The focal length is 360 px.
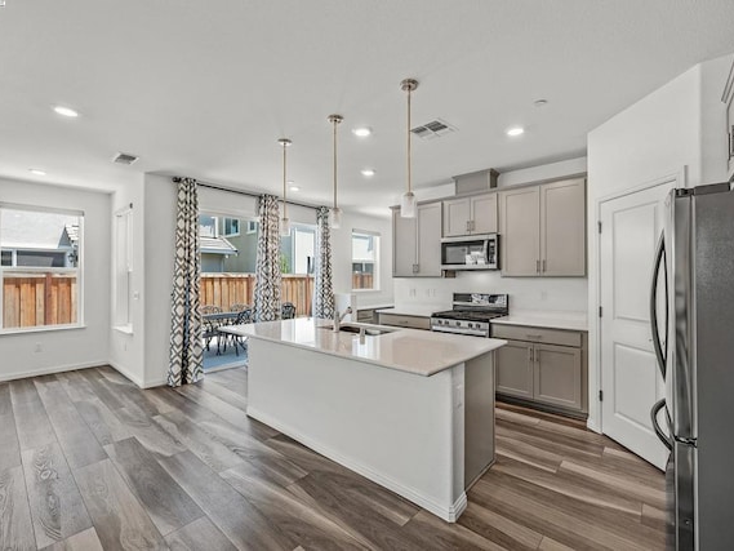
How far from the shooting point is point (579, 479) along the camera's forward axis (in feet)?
7.88

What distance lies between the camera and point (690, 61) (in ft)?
6.98

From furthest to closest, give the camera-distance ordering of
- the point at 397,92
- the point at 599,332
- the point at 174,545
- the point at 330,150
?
the point at 330,150, the point at 599,332, the point at 397,92, the point at 174,545

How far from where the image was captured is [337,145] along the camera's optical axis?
3.54m

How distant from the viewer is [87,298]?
215 inches

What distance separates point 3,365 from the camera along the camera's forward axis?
4.81m

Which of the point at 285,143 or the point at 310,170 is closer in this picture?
the point at 285,143

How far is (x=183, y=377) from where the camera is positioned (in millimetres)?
4743

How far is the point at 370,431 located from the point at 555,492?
1.23 m

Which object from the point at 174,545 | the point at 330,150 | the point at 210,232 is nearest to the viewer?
the point at 174,545

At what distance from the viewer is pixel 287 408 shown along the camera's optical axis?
10.5 ft

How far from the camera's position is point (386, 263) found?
757 cm

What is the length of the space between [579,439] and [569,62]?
9.27 ft

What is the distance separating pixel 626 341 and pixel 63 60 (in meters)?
4.23

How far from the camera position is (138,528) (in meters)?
2.07

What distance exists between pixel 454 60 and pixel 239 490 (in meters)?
3.01

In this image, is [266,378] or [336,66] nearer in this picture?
[336,66]

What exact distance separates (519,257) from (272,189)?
3.47 m

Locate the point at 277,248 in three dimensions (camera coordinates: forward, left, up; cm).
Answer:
(555, 135, 41)

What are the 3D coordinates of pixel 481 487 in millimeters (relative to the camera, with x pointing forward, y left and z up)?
(2351, -753, -1384)

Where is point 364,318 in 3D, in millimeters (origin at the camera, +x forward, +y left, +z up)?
(6011, 36, -706)

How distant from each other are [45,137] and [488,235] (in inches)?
177
